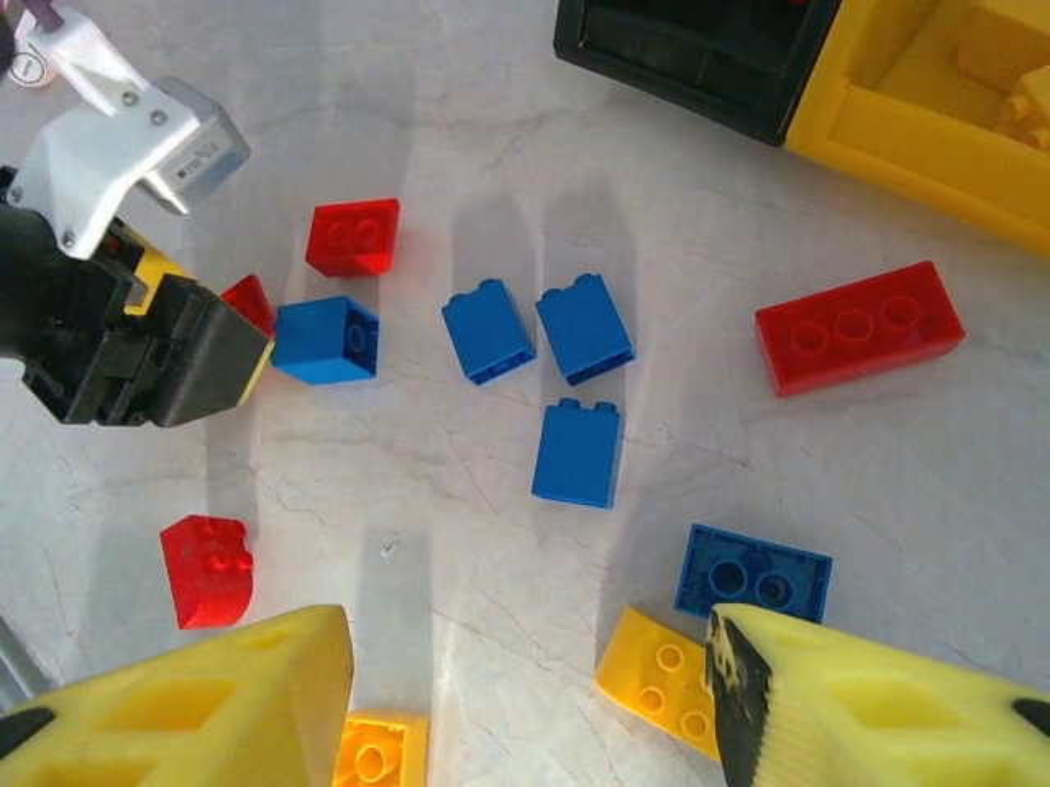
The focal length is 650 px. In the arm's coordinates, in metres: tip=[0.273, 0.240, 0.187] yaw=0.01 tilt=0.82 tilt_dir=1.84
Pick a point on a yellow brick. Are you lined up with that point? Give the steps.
Yellow brick: pixel (650, 671)
Where the gripper would land, going straight down: (643, 621)
Gap right in the picture ≈ 0.002 m
Gap up in the picture ≈ -0.017 m
Picture right, in the arm's axes = (cos(yaw), sin(yaw)) = (cos(0.01), sin(0.01)) = (1.000, 0.010)
Picture up, in the arm's axes = (-sin(yaw), cos(yaw)) = (-0.010, 1.000)
Move = gap right × picture right + gap up × picture up = 0.002 × (1.000, 0.010) + (-0.017) × (-0.010, 1.000) = (0.002, -0.017) m
Target = tip + move = (0.273, 0.240) + (0.002, -0.017) = (0.275, 0.223) m
Distance to move = √(0.002² + (-0.017)²) = 0.017 m
Lined up (within 0.02 m)? 0.017 < 0.02, so yes
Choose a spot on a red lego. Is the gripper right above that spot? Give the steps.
Red lego: pixel (888, 320)
Where the gripper would land, going straight down: (643, 621)
Gap right in the picture ≈ 0.098 m
Gap up in the picture ≈ 0.103 m
Picture right, in the arm's axes = (cos(yaw), sin(yaw)) = (cos(0.01), sin(0.01)) = (1.000, 0.010)
Picture up, in the arm's axes = (-sin(yaw), cos(yaw)) = (-0.010, 1.000)
Move = gap right × picture right + gap up × picture up = 0.098 × (1.000, 0.010) + 0.103 × (-0.010, 1.000) = (0.097, 0.104) m
Target = tip + move = (0.273, 0.240) + (0.097, 0.104) = (0.370, 0.344) m
Distance to move = √(0.097² + 0.104²) = 0.142 m
Lined up (within 0.02 m)? 0.142 ≥ 0.02, so no
